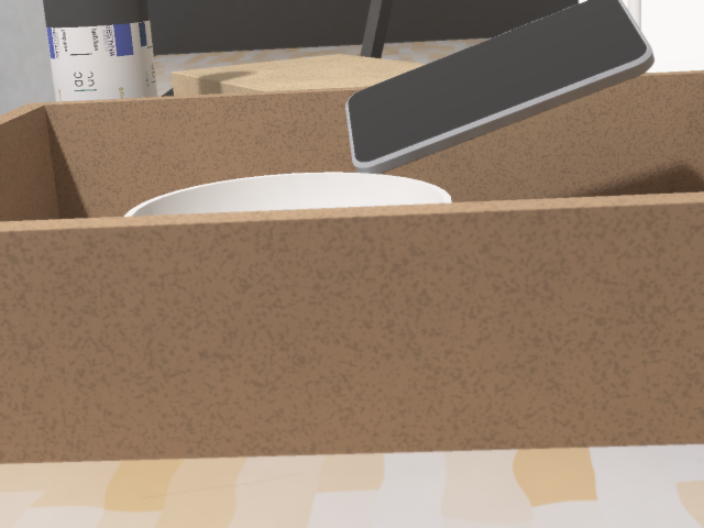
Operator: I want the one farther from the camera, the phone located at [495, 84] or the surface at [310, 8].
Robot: The surface at [310, 8].
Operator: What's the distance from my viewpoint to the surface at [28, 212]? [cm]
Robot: I'd say 55.9 centimetres.
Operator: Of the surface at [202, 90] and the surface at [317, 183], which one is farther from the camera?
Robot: The surface at [202, 90] lies farther out.
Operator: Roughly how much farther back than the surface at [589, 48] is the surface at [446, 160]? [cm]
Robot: About 11.3 centimetres.
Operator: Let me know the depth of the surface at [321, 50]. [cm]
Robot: Close to 167.4 centimetres.
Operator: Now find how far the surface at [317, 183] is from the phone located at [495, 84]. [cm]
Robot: I get 9.3 centimetres.
